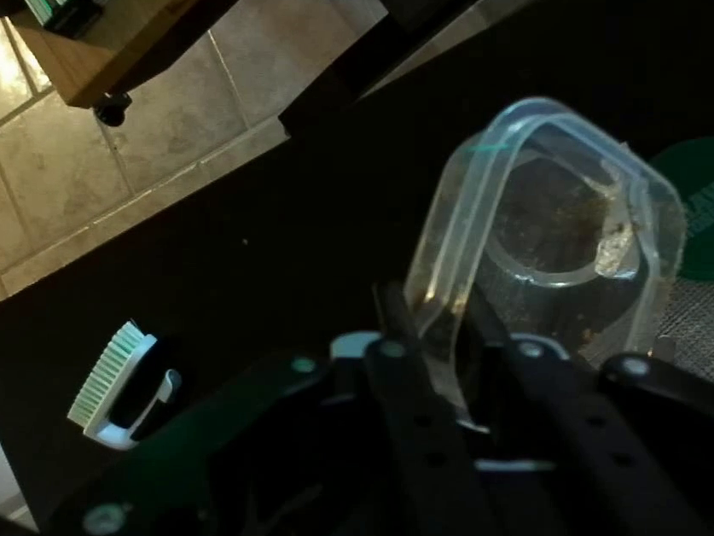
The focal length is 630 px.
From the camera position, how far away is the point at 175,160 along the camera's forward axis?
132.5 cm

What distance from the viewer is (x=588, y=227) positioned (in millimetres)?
202

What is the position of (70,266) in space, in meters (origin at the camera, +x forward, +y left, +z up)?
(0.532, 0.251, 0.001)

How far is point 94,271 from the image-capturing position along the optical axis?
52.6cm

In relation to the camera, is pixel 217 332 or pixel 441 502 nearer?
pixel 441 502

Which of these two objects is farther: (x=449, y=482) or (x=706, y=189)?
(x=706, y=189)

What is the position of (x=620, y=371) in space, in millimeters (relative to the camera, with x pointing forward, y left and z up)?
(123, -50, -20)

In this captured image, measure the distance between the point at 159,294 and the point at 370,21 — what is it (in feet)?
2.793

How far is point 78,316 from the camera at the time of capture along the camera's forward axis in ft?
1.754

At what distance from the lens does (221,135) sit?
129.0 centimetres

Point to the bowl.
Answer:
(467, 178)

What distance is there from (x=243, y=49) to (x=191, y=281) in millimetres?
878

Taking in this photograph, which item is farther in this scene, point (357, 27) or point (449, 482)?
point (357, 27)

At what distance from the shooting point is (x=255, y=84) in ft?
4.113

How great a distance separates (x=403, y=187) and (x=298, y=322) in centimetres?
13.0

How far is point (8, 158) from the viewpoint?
143.7 centimetres

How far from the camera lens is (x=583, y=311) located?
20.3 centimetres

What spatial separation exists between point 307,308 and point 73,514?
396 millimetres
